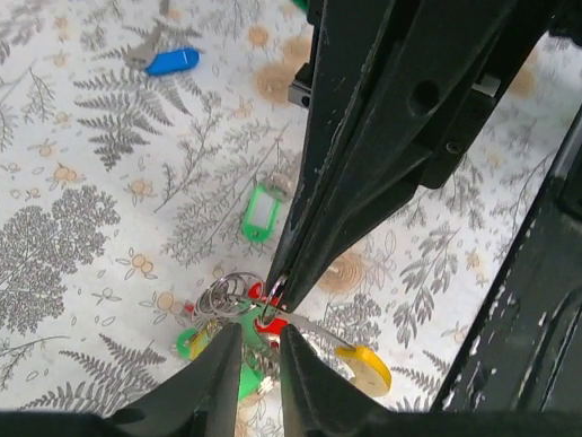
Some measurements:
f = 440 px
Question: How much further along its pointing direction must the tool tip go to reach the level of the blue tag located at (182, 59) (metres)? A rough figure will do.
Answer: 0.30 metres

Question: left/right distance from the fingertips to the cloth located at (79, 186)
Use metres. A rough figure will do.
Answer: left: 0.14 metres

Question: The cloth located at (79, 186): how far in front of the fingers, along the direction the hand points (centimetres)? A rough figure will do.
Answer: 18 centimetres

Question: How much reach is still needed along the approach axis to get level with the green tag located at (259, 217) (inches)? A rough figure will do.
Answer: 7 inches

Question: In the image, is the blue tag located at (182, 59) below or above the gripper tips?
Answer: above

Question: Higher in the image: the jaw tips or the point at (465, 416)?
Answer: the jaw tips

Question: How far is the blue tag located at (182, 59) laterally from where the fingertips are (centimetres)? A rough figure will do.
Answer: left: 7 centimetres

